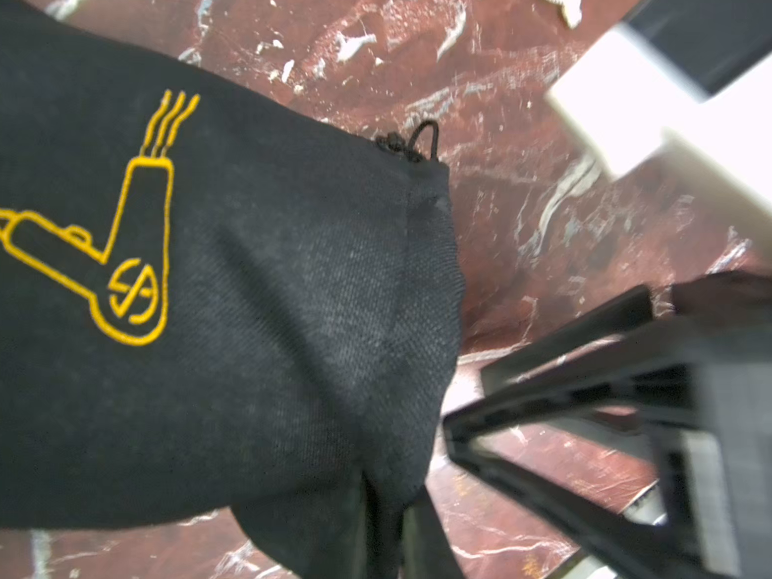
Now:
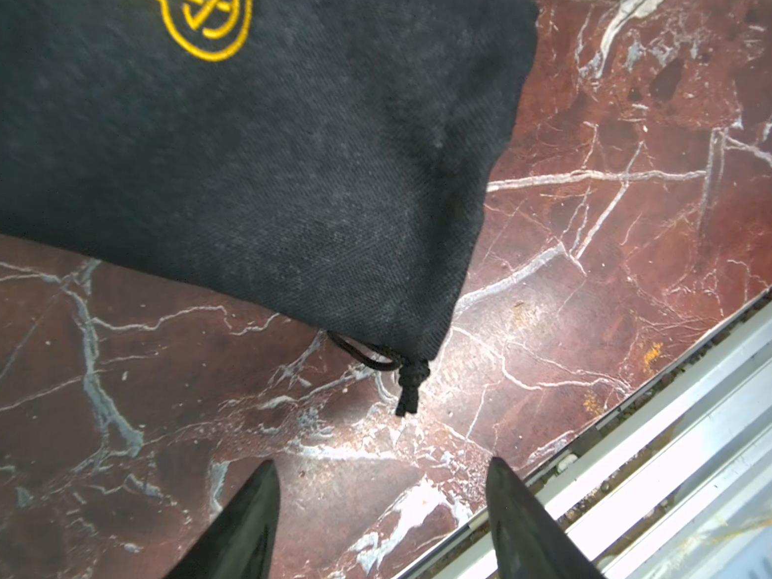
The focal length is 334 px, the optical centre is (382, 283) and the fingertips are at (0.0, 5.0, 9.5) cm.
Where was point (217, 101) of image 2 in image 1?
[148, 386]
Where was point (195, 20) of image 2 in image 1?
[121, 309]
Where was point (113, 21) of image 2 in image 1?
[44, 327]
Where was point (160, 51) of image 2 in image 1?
[90, 345]
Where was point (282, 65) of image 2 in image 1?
[207, 342]
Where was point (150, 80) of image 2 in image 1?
[76, 377]
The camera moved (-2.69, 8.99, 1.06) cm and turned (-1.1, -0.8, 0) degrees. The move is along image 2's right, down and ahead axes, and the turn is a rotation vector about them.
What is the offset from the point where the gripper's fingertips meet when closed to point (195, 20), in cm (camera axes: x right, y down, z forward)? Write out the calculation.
In image 1: (121, 309)
Lens distortion: small
With the camera's turn undone = (121, 309) rotated by (1.1, 0.8, 0) degrees = (129, 302)
Disparity in y = 302 - 20 = 282 px
Pixels from centre = 302 - 283 = 19 px
Depth = (focal length * move down - pixels from centre * move ahead) / disparity = (334 * 8.99 - 19 * 1.06) / 282 = (3002.66 - 20.14) / 282 = 2982.52 / 282 = 10.6 cm
Right of the camera: about -5.9 cm
Down from the camera: about -7.8 cm
Offset = (right, down, depth) - fingertips = (-5.9, -7.8, 10.6) - (0.0, 5.0, 9.5) = (-5.9, -12.8, 1.1) cm
If I closed now, would that point be between the fingertips? no
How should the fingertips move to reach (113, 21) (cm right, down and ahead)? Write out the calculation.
In image 1: (44, 327)
Lens distortion: small
With the camera's turn undone = (44, 327) rotated by (1.1, 0.8, 0) degrees = (54, 320)
Disparity in y = 320 - 21 = 299 px
Pixels from centre = 320 - 283 = 37 px
Depth = (focal length * move down - pixels from centre * move ahead) / disparity = (334 * 8.99 - 37 * 1.06) / 299 = (3002.66 - 39.22) / 299 = 2963.44 / 299 = 9.9 cm
Right of the camera: about -8.0 cm
Down from the camera: about -7.3 cm
Offset = (right, down, depth) - fingertips = (-8.0, -7.3, 9.9) - (0.0, 5.0, 9.5) = (-8.0, -12.3, 0.4) cm
If I closed now, would that point be between the fingertips? no
